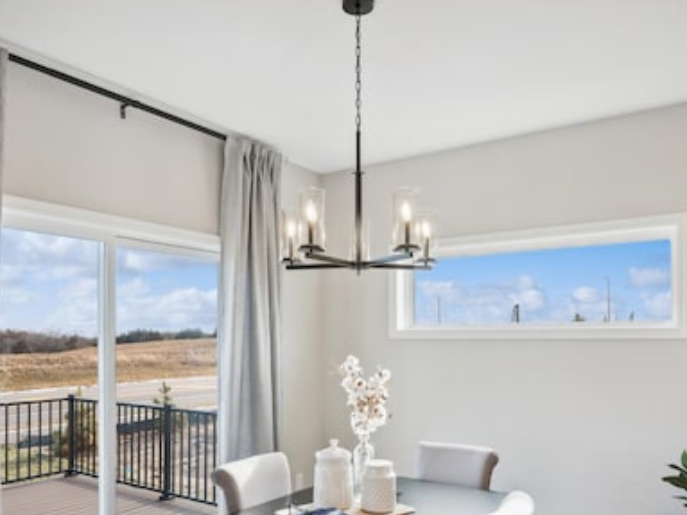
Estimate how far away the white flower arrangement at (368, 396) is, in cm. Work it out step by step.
Edge pixels: (355, 356), (361, 438)
True size ≈ 34.8 cm
Size in the image = √((361 - 355)² + (438 - 356)²) = 82 px
Focal length ≈ 590 px
Distance from the camera = focal length × true size / size in the image = 590 × 34.8 / 82 = 250.4 cm
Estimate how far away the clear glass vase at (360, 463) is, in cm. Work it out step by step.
Edge pixels: (359, 434), (359, 503)
True size ≈ 29.8 cm
Size in the image = 503 - 434 = 69 px
Distance from the camera = focal length × true size / size in the image = 590 × 29.8 / 69 = 254.8 cm
